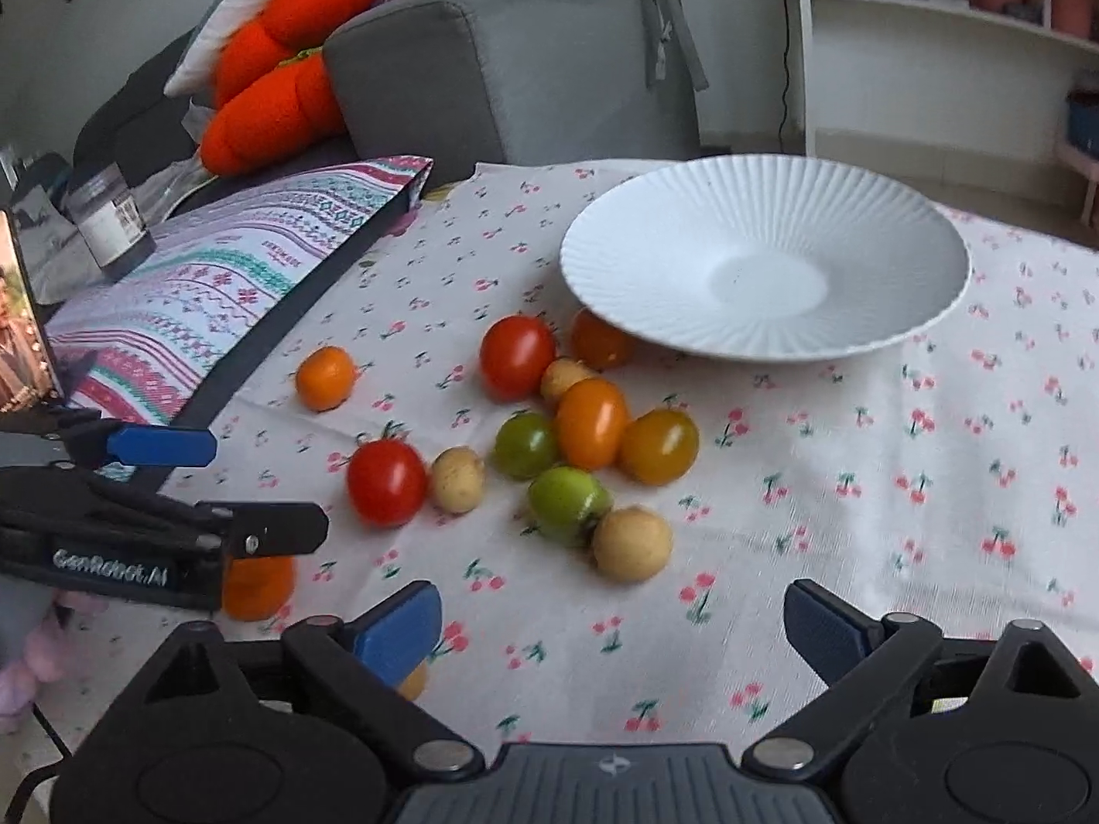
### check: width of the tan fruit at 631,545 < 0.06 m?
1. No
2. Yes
2.

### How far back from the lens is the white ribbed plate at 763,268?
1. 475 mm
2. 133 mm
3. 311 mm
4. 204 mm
3.

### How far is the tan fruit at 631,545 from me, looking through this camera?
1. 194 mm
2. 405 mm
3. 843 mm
1.

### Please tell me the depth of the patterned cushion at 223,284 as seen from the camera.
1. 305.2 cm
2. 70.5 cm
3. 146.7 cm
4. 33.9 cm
4.

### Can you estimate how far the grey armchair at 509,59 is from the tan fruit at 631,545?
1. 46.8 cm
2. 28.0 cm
1.

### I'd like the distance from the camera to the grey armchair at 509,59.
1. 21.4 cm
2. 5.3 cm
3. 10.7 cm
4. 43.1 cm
4.

